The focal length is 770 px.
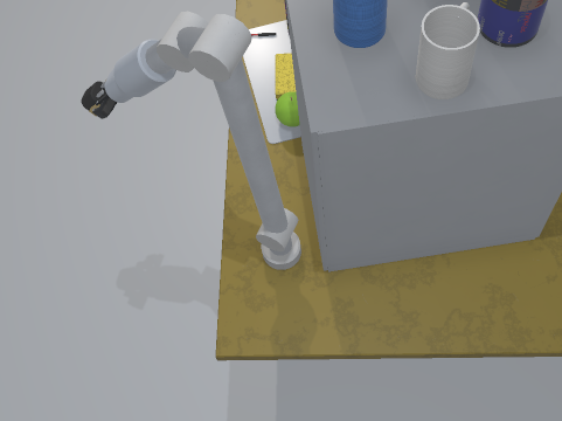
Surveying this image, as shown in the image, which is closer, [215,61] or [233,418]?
[215,61]

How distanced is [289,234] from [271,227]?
4.9cm

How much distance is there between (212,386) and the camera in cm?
203.3

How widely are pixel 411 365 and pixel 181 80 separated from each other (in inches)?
45.24

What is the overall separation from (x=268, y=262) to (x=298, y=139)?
0.28 m

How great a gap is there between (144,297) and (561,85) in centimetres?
142.4

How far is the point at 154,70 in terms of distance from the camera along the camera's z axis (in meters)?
1.09

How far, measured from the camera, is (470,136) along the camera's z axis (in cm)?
107.4

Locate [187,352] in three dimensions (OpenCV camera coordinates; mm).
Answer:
(-248, 376, 2078)

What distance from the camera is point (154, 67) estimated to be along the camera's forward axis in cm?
108.6

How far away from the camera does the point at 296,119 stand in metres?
1.56

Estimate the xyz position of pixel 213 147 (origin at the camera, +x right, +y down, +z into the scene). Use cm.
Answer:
(-20.7, -19.1, 235.3)

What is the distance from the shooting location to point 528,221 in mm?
1370

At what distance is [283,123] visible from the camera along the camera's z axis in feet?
5.17

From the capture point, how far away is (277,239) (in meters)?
1.35
